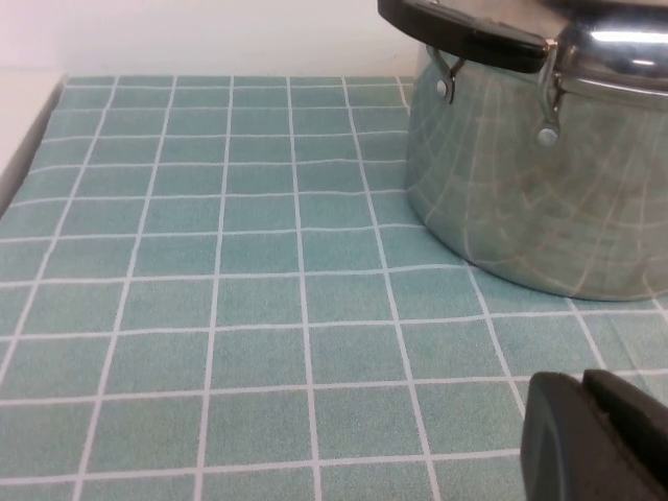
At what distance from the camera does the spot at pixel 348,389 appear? 31.2 cm, roughly.
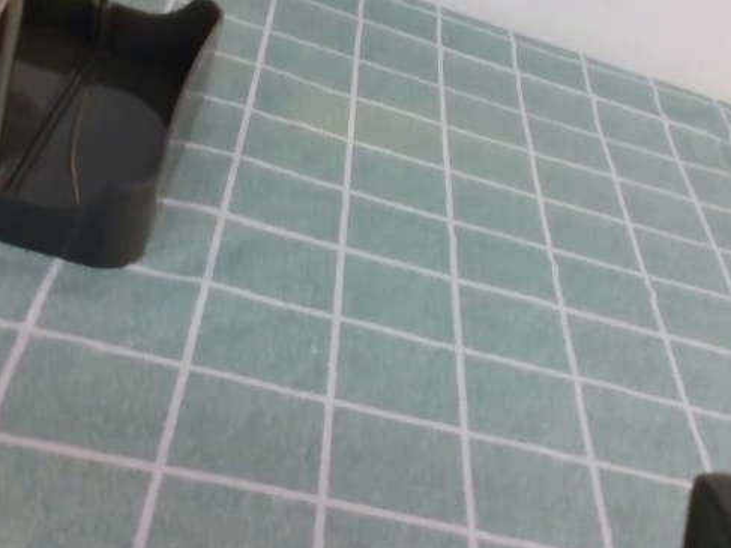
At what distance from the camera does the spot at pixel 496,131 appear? 47.9 cm, roughly.
